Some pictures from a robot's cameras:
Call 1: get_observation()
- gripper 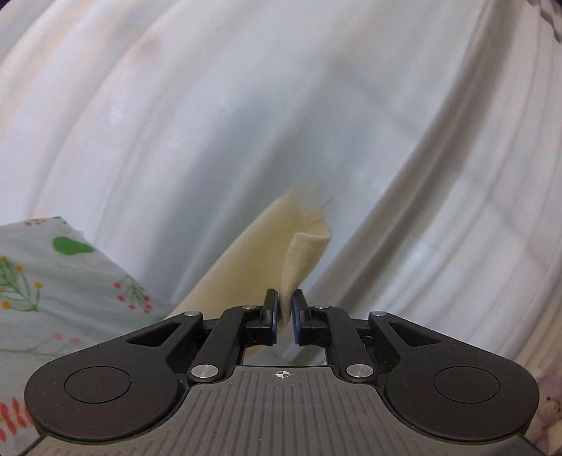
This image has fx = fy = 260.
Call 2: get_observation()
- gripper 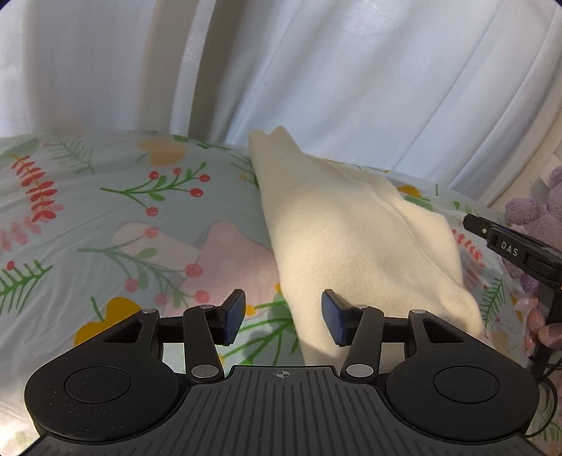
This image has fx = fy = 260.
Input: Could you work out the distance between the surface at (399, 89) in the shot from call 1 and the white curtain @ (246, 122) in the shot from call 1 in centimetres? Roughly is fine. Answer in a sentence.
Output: Measured point to point, the surface at (399, 89) in the shot from call 1 and the white curtain @ (246, 122) in the shot from call 1 are 26 cm apart.
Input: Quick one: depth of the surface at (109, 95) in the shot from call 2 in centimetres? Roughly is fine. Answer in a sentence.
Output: Judging by eye, the surface at (109, 95) in the shot from call 2 is 25 cm from the camera.
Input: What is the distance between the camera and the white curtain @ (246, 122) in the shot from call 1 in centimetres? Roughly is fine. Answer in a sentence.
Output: The distance from the camera to the white curtain @ (246, 122) in the shot from call 1 is 37 cm.
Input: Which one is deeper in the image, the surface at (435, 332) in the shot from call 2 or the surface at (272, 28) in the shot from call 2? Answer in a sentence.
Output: Out of the surface at (272, 28) in the shot from call 2 and the surface at (435, 332) in the shot from call 2, the one further from the camera is the surface at (272, 28) in the shot from call 2.
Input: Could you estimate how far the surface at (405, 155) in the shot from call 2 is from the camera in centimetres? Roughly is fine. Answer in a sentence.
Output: The photo places the surface at (405, 155) in the shot from call 2 at a depth of 47 cm.
